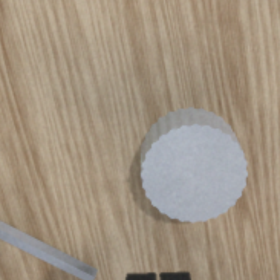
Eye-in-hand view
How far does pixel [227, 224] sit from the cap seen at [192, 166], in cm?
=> 5.9 cm.
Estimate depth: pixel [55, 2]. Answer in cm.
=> 28.8 cm.
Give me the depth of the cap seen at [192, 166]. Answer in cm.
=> 28.9 cm.
